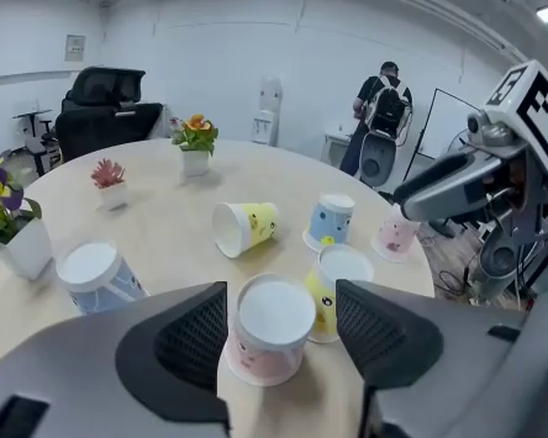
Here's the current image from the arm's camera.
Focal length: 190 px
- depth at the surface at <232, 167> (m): 0.54
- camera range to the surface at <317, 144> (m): 2.49
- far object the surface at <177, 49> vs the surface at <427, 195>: surface at <177, 49>
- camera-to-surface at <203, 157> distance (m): 0.42
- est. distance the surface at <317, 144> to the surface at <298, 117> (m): 0.48
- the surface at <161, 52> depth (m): 2.18
